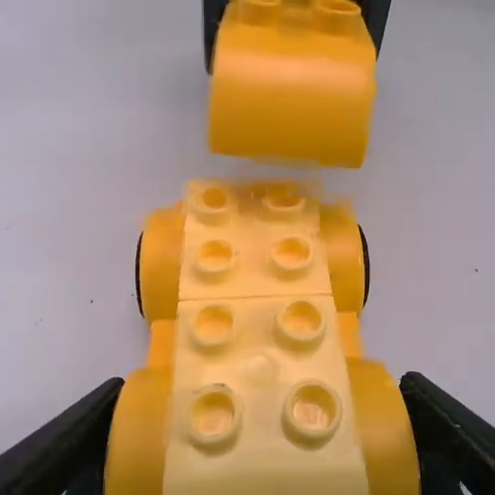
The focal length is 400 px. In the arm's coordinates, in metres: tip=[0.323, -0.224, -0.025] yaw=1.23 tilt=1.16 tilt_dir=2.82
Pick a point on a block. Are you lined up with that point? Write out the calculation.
Block: pixel (290, 103)
Going straight down, the gripper lands at: (264, 397)
Error right in the image ≈ 0.008 m
Error up in the image ≈ 0.040 m
Image right, in the arm's axes = (cos(yaw), sin(yaw)) = (cos(1.23), sin(1.23)) = (0.334, 0.942)
Image up, in the arm's axes = (-sin(yaw), cos(yaw)) = (-0.942, 0.334)
Move = error right × image right + error up × image up = 0.008 × (0.334, 0.942) + 0.040 × (-0.942, 0.334) = (-0.035, 0.021) m
Target = tip + move = (0.323, -0.224) + (-0.035, 0.021) = (0.288, -0.203) m
Length of the move = √((-0.035)² + 0.021²) = 0.041 m
Lined up (within 0.02 m)? 0.041 ≥ 0.02, so no
